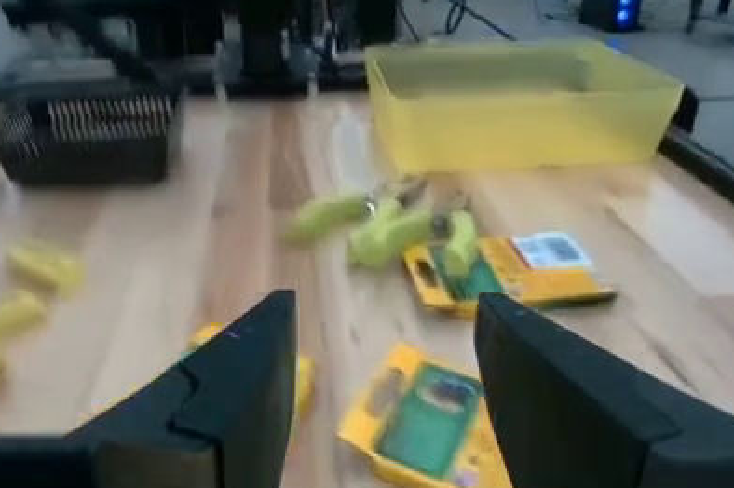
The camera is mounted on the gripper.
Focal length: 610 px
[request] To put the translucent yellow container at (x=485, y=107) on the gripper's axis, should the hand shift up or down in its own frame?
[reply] down
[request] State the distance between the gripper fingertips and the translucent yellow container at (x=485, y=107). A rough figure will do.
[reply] 42 cm
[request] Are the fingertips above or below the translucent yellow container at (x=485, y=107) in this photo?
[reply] below
